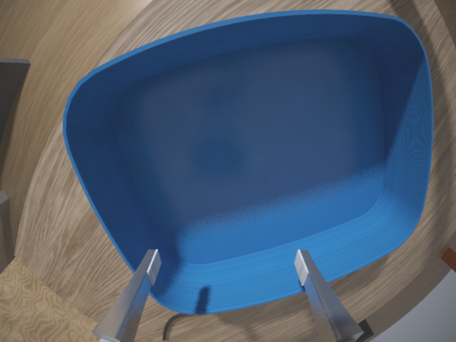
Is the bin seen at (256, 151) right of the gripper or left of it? right
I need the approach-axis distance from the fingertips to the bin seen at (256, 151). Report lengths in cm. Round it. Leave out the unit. 7
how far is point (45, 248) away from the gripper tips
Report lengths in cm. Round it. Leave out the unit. 29
